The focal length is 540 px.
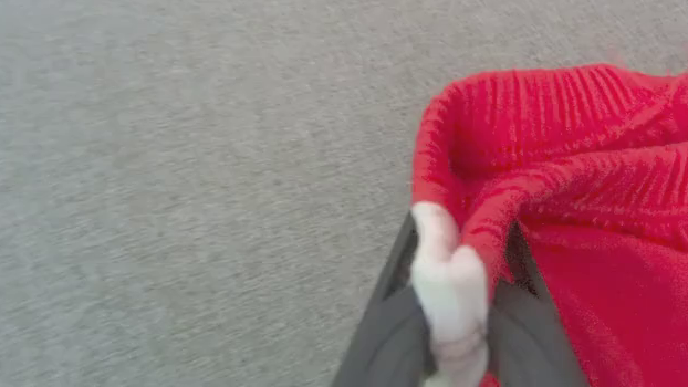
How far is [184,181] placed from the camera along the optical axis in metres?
0.180

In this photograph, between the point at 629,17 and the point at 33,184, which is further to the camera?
the point at 629,17

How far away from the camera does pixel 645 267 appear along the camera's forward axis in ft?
0.480

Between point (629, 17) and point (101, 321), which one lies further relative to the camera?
point (629, 17)

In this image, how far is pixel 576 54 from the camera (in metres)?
0.202

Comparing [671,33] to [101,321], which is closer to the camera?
[101,321]

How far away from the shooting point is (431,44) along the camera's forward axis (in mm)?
205

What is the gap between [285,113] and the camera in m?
0.191

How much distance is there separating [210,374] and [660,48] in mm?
208

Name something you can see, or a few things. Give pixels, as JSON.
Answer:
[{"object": "gathered elastic waistband", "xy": [593, 93]}]

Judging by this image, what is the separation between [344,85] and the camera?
0.196 m

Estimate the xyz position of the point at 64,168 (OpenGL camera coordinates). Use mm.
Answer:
(-81, 8, -183)

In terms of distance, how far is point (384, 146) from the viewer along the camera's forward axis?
18.5 centimetres

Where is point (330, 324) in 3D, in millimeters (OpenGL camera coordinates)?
(-3, -37, -160)

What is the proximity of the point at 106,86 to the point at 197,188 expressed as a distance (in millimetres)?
50

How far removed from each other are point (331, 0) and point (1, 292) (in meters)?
0.140

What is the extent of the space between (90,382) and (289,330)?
0.050 m

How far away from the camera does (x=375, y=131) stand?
18.8 centimetres
